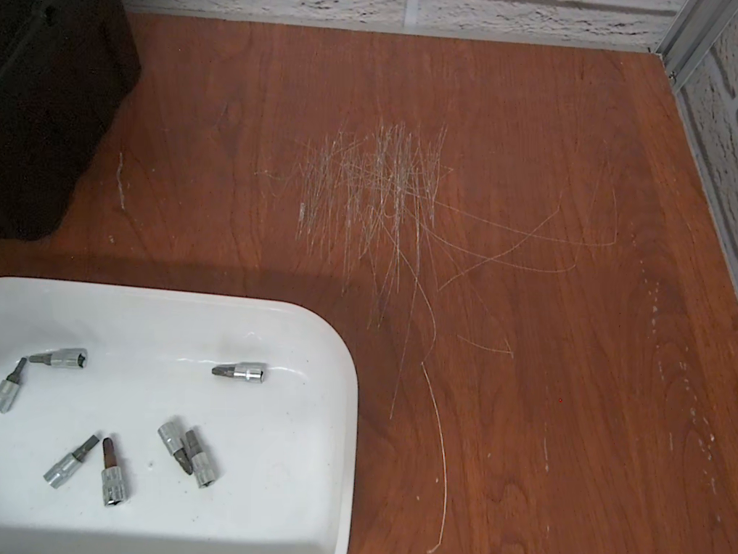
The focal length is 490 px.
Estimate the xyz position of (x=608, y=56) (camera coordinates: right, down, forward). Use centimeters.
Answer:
(23.6, -20.0, 50.1)

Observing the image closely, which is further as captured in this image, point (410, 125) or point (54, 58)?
point (410, 125)

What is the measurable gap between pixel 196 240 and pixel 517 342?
24.8 centimetres

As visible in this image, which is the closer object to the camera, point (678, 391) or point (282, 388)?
point (282, 388)

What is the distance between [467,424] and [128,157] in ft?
1.063

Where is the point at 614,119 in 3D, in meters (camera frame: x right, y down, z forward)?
(0.226, -0.133, 0.462)

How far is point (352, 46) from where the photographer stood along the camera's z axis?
479mm

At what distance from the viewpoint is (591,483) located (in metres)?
0.310

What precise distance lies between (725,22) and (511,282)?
0.343 m

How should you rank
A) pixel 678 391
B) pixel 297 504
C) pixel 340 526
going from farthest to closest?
1. pixel 678 391
2. pixel 297 504
3. pixel 340 526

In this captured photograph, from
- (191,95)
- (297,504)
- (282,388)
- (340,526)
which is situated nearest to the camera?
(340,526)

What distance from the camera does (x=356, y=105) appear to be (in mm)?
446

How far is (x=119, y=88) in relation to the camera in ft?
1.362

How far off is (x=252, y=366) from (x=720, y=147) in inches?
18.92

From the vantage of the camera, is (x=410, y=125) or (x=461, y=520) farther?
(x=410, y=125)

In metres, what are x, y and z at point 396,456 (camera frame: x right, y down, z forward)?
(0.018, 0.110, 0.309)

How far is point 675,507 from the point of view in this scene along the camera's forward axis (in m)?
0.307

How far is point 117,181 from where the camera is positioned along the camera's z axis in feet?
1.280

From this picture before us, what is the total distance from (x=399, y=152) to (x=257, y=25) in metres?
0.187

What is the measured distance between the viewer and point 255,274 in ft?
1.189

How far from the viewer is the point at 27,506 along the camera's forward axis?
0.910 ft

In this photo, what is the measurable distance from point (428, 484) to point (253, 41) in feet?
1.290

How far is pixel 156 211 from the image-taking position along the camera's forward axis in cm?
38.0
